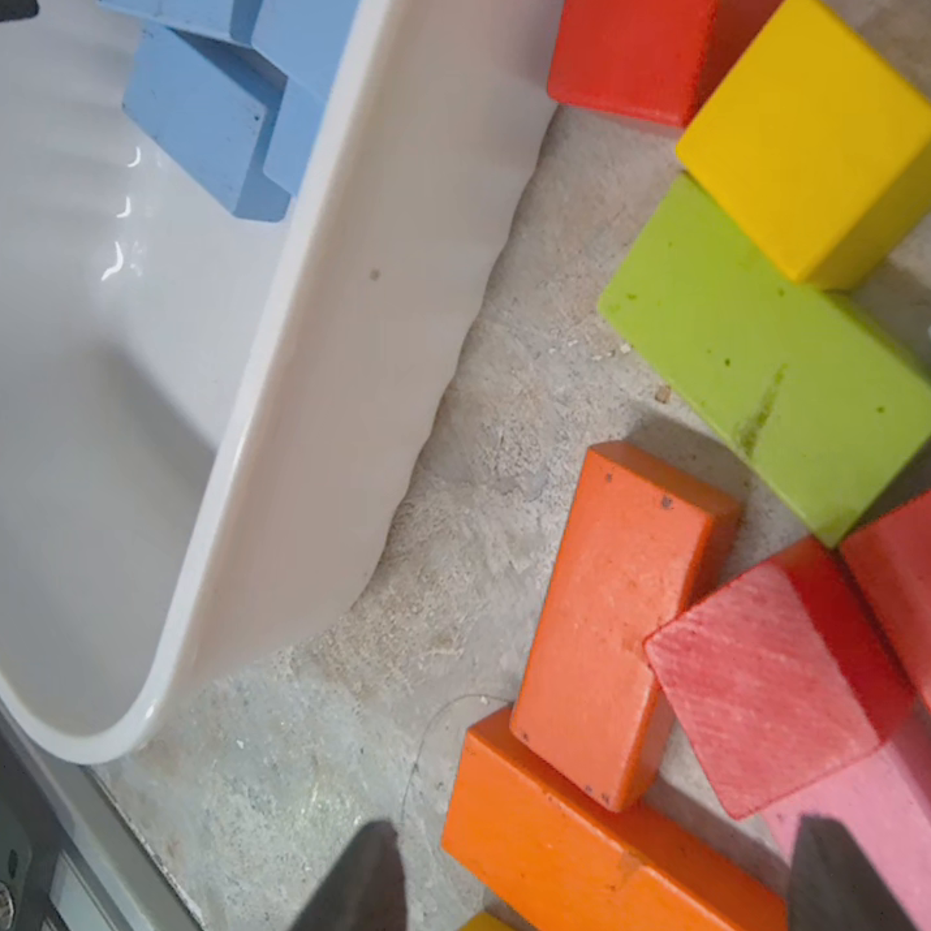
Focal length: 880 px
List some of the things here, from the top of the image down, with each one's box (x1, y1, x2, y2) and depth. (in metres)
1. blue block: [124, 23, 292, 221]; 0.225 m
2. blue block: [264, 81, 327, 193]; 0.211 m
3. orange block: [512, 441, 742, 810]; 0.164 m
4. red block: [646, 538, 914, 818]; 0.135 m

